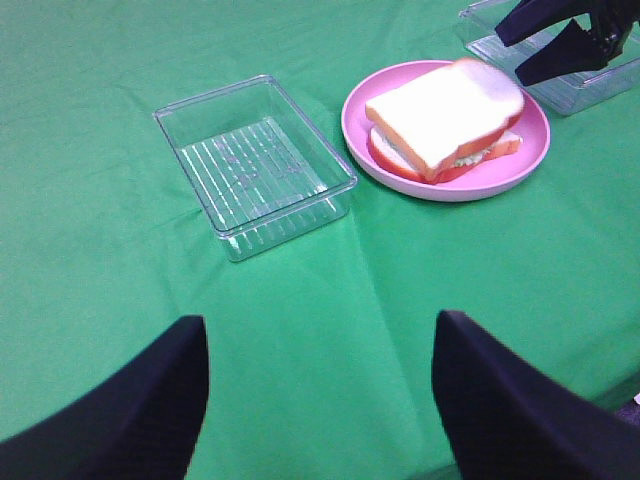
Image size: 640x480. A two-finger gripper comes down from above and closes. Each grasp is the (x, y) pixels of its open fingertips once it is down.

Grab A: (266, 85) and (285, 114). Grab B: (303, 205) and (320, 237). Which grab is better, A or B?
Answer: B

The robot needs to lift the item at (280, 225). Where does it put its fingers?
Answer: [[185, 236], [220, 196]]

